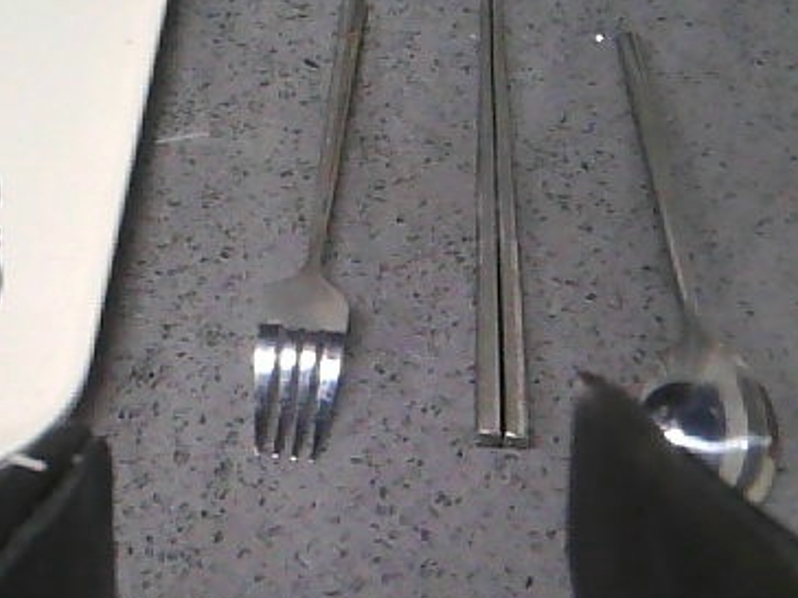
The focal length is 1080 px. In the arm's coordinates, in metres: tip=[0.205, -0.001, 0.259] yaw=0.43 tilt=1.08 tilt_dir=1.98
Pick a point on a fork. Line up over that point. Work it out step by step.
Fork: pixel (316, 250)
Going straight down, the gripper lands: below the image
Offset right in the image ≈ -0.003 m
Offset up in the image ≈ 0.147 m
Image right, in the arm's axes = (cos(yaw), sin(yaw)) = (cos(0.43), sin(0.43)) = (0.909, 0.417)
Image up, in the arm's axes = (-sin(yaw), cos(yaw)) = (-0.417, 0.909)
Move = offset right * image right + offset up * image up = -0.003 * (0.909, 0.417) + 0.147 * (-0.417, 0.909) = (-0.064, 0.132) m
Target = tip + move = (0.205, -0.001) + (-0.064, 0.132) = (0.141, 0.131) m
Length of the move = sqrt((-0.064)^2 + 0.132^2) = 0.147 m
Lined up before moving (within 0.02 m)? 0.147 >= 0.02, so no
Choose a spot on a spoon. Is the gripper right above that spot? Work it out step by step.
Spoon: pixel (698, 351)
Going straight down, the gripper lands: below the image
Offset right in the image ≈ 0.106 m
Offset up in the image ≈ 0.118 m
Image right, in the arm's axes = (cos(yaw), sin(yaw)) = (cos(0.43), sin(0.43)) = (0.909, 0.417)
Image up, in the arm's axes = (-sin(yaw), cos(yaw)) = (-0.417, 0.909)
Move = offset right * image right + offset up * image up = 0.106 * (0.909, 0.417) + 0.118 * (-0.417, 0.909) = (0.047, 0.151) m
Target = tip + move = (0.205, -0.001) + (0.047, 0.151) = (0.252, 0.150) m
Length of the move = sqrt(0.047^2 + 0.151^2) = 0.158 m
Lined up (within 0.02 m)? 0.158 >= 0.02, so no
